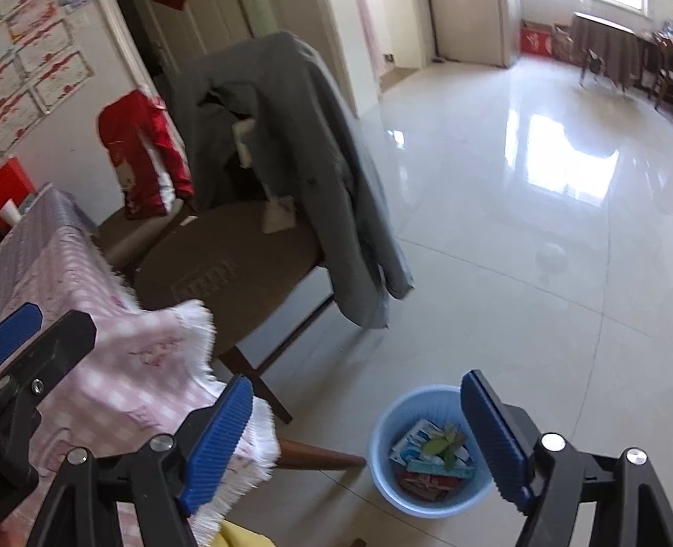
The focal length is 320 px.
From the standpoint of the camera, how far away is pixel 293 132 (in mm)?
479

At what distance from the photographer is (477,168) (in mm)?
1343

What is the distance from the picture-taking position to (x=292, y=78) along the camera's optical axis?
413mm

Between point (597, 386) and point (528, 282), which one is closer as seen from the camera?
point (597, 386)

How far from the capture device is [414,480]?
0.602 meters

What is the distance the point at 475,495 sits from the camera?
1.396 feet

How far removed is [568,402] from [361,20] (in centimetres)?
222.5

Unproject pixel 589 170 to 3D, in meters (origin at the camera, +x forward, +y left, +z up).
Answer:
(1.192, -1.253, 0.546)

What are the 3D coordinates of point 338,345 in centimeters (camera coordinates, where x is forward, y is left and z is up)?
(94.8, -0.5, -21.4)

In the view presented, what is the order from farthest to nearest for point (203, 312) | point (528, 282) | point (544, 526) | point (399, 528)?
point (528, 282)
point (399, 528)
point (203, 312)
point (544, 526)

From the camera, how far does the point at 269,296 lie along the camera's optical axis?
22.78 inches

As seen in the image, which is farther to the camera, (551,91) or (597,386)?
(551,91)

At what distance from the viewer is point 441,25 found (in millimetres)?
2284

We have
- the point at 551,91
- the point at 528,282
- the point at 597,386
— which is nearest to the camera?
the point at 597,386

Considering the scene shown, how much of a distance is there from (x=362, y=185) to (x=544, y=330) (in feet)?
2.317

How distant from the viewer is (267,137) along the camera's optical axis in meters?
0.514

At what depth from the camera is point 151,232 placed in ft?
2.824

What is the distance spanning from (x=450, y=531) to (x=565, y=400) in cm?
45.7

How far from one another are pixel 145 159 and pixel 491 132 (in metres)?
1.664

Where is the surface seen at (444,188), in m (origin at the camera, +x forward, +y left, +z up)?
(1.296, -0.458, 0.367)

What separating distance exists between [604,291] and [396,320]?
0.741m

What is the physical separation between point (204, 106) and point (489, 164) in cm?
126.4

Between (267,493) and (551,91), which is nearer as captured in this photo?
(267,493)
